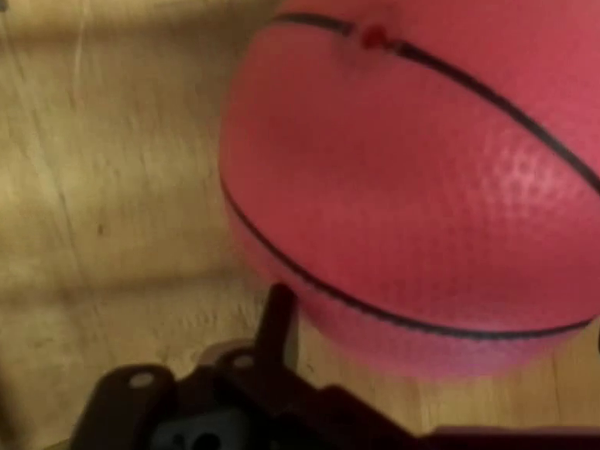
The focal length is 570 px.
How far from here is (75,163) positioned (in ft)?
0.638

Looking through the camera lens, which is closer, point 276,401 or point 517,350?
point 276,401

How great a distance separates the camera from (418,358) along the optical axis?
131 mm

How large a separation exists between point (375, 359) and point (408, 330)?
0.017m

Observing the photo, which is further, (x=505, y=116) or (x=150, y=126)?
(x=150, y=126)

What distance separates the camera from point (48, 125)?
7.50 inches

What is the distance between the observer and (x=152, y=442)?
98 millimetres

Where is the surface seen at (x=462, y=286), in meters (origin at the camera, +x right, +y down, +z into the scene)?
(0.034, 0.013, 0.118)

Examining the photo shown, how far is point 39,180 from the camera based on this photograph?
7.64 inches

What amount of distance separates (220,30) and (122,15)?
0.100 ft

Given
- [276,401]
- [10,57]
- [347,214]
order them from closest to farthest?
[276,401] < [347,214] < [10,57]

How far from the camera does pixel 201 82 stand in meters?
0.195

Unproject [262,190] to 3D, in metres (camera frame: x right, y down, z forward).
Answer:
(-0.009, -0.008, 0.133)

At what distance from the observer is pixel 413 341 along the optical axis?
0.127 m

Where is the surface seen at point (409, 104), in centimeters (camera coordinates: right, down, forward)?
(2.2, -2.4, 11.2)

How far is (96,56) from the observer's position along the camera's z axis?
0.188 meters

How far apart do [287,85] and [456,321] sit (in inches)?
2.52

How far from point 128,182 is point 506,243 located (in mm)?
133

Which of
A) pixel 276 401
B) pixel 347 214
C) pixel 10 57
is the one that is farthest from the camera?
pixel 10 57

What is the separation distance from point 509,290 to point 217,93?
122 millimetres

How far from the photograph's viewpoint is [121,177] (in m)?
0.198

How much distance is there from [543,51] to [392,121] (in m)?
0.033

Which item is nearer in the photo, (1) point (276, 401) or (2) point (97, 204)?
(1) point (276, 401)
